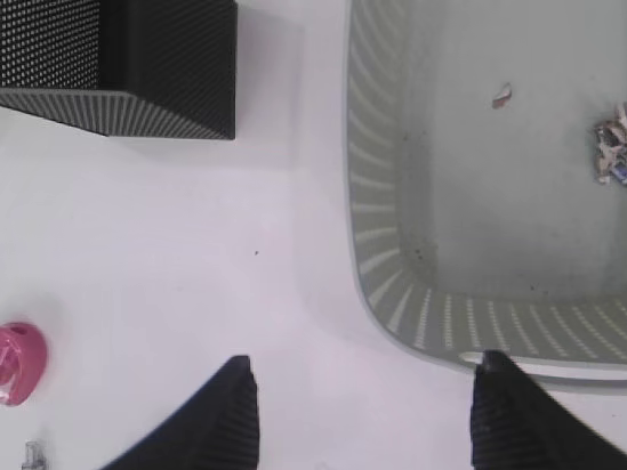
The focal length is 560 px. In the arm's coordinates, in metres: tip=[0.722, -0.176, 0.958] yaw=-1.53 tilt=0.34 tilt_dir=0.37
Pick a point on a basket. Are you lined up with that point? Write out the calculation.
Basket: pixel (377, 285)
Spot straight below the gripper: (384, 294)
Error right in the image ≈ -0.003 m
Error up in the image ≈ 0.002 m
Image right, in the arm's axes = (cos(yaw), sin(yaw)) = (cos(-1.53), sin(-1.53)) = (0.041, -0.999)
Image up, in the arm's axes = (-sin(yaw), cos(yaw)) = (0.999, 0.041)
Move = error right * image right + error up * image up = -0.003 * (0.041, -0.999) + 0.002 * (0.999, 0.041) = (0.002, 0.003) m
Target = tip + move = (0.722, -0.176) + (0.002, 0.003) = (0.724, -0.173) m
Length of the move = sqrt(0.002^2 + 0.003^2) = 0.004 m
Lined up (within 0.02 m)? 0.004 < 0.02, so yes
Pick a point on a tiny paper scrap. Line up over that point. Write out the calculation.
Tiny paper scrap: pixel (503, 96)
Spot straight below the gripper: (384, 294)
Error right in the image ≈ 0.055 m
Error up in the image ≈ 0.085 m
Image right, in the arm's axes = (cos(yaw), sin(yaw)) = (cos(-1.53), sin(-1.53)) = (0.041, -0.999)
Image up, in the arm's axes = (-sin(yaw), cos(yaw)) = (0.999, 0.041)
Move = error right * image right + error up * image up = 0.055 * (0.041, -0.999) + 0.085 * (0.999, 0.041) = (0.087, -0.051) m
Target = tip + move = (0.722, -0.176) + (0.087, -0.051) = (0.809, -0.227) m
Length of the move = sqrt(0.087^2 + (-0.051)^2) = 0.101 m
Lined up already (within 0.02 m)? 0.101 >= 0.02, so no
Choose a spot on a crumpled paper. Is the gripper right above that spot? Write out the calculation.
Crumpled paper: pixel (626, 147)
Spot straight below the gripper: (384, 294)
Error right in the image ≈ 0.105 m
Error up in the image ≈ 0.057 m
Image right, in the arm's axes = (cos(yaw), sin(yaw)) = (cos(-1.53), sin(-1.53)) = (0.041, -0.999)
Image up, in the arm's axes = (-sin(yaw), cos(yaw)) = (0.999, 0.041)
Move = error right * image right + error up * image up = 0.105 * (0.041, -0.999) + 0.057 * (0.999, 0.041) = (0.061, -0.103) m
Target = tip + move = (0.722, -0.176) + (0.061, -0.103) = (0.783, -0.279) m
Length of the move = sqrt(0.061^2 + (-0.103)^2) = 0.120 m
Lined up (within 0.02 m)? 0.120 >= 0.02, so no
